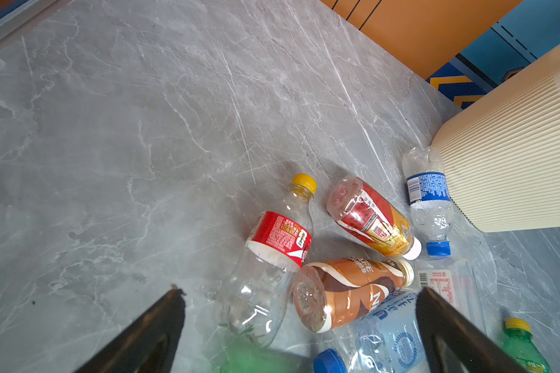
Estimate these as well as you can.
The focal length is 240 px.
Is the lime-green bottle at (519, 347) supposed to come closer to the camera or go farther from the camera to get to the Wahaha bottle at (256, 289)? closer
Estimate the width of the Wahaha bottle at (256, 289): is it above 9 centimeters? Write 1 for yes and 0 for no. 0
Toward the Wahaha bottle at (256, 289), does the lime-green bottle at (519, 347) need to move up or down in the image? up
